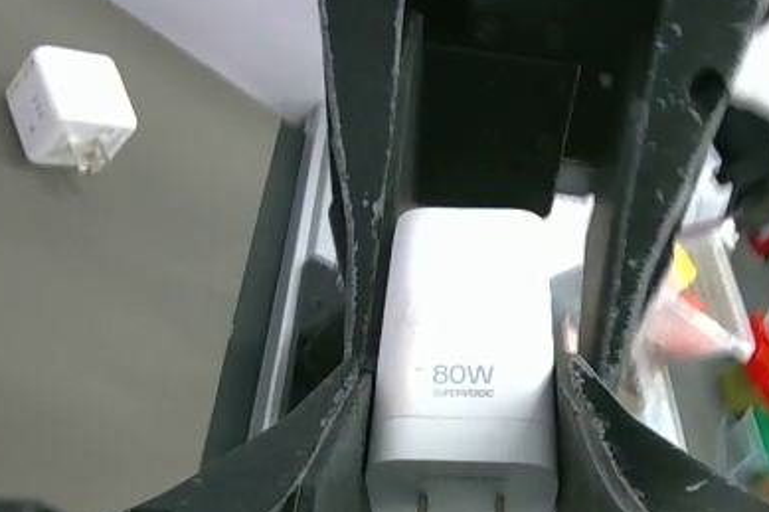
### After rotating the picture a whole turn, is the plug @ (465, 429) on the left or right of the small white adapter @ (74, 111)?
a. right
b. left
a.

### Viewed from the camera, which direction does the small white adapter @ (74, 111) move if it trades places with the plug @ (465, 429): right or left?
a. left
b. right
b.

